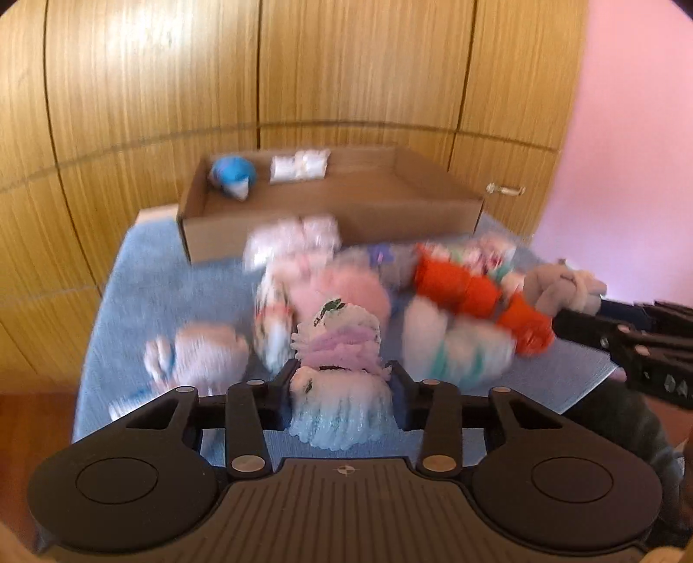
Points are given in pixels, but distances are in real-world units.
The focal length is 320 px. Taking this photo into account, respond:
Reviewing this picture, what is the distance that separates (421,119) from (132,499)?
57.1 centimetres

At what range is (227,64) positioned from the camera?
34.6 cm

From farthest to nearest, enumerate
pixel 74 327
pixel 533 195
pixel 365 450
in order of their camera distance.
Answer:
pixel 533 195
pixel 74 327
pixel 365 450

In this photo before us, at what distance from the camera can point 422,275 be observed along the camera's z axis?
0.247 meters

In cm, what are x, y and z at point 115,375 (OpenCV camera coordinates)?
(-17.3, 6.2, 19.0)

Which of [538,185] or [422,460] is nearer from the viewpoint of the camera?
[422,460]

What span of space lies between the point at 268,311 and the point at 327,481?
0.509 feet

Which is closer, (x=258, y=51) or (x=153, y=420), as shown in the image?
(x=153, y=420)

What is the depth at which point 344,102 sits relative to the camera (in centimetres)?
43.3

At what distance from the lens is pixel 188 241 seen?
27.6 centimetres

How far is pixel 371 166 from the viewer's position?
506mm

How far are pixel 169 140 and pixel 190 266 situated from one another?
251 mm

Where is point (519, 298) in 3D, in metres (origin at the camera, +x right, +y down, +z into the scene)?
(0.134, 0.005, 0.229)

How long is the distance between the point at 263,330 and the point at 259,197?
0.271 m

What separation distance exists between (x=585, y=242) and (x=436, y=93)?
1.563 ft

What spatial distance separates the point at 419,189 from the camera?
0.444 m

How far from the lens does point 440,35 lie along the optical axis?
38.2cm

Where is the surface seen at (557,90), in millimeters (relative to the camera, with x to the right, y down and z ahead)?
(445, -429, 483)

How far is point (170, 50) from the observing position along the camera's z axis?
30.1 centimetres

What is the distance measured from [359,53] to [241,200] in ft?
0.919

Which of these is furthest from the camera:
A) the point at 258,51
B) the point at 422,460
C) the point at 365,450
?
the point at 258,51

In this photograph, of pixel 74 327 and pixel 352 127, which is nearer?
pixel 352 127

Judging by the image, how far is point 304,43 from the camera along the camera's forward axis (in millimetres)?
356
